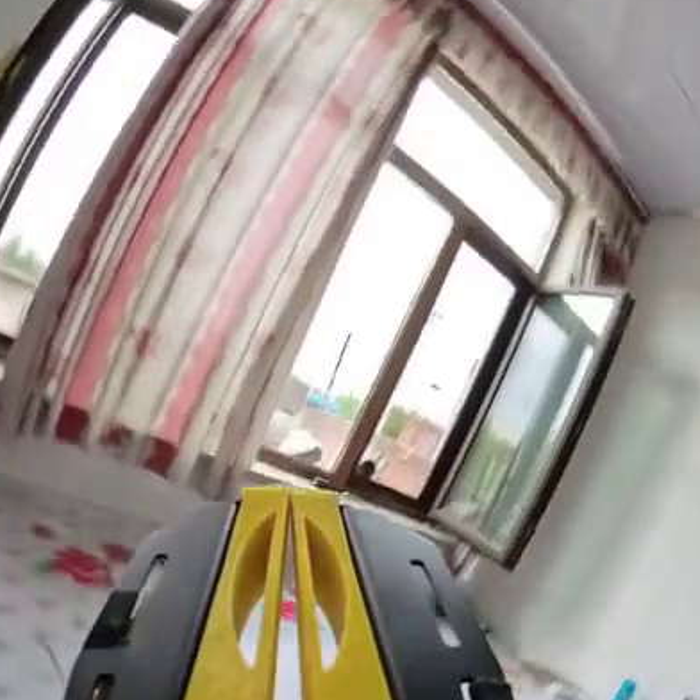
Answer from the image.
- Checking: how far is the spot at pixel (63, 656) from the spot at pixel (16, 558)?
(A) 1.2 feet
(B) 0.6 feet
- A
- Find the distance between the spot at pixel (413, 650) and the spot at pixel (645, 161).
(A) 9.6 feet
(B) 0.9 feet
(C) 4.4 feet
(D) 2.0 feet
- A
- the depth at the spot at pixel (16, 558)?
(A) 1.4 feet
(B) 0.7 feet
(C) 0.3 feet
(D) 3.2 feet
- D
- In this picture, how far from the camera is the spot at pixel (497, 609)?
(A) 55.1 feet
(B) 14.0 feet
(C) 7.1 feet
(D) 27.8 feet
- C
- Quick one: the spot at pixel (413, 650) or the spot at pixel (63, 656), which is farther out from the camera?
(A) the spot at pixel (63, 656)
(B) the spot at pixel (413, 650)
- A
- Give the 3D distance separating the spot at pixel (445, 363) and the spot at pixel (597, 175).
(A) 4.3 feet
(B) 2.7 feet
(C) 6.8 feet
(D) 1.7 feet
- A
- How far into the scene is the spot at pixel (645, 161), counting from the camera?
(A) 35.1 feet
(B) 7.6 feet
(C) 16.4 feet
- B
